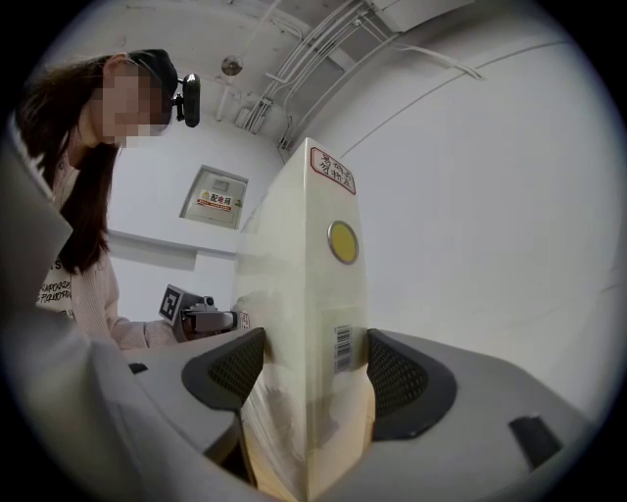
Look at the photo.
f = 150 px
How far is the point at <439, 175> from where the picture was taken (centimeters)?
Approximately 45.8 centimeters
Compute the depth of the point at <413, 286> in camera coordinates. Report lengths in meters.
Approximately 0.503 meters
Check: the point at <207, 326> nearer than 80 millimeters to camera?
Nope
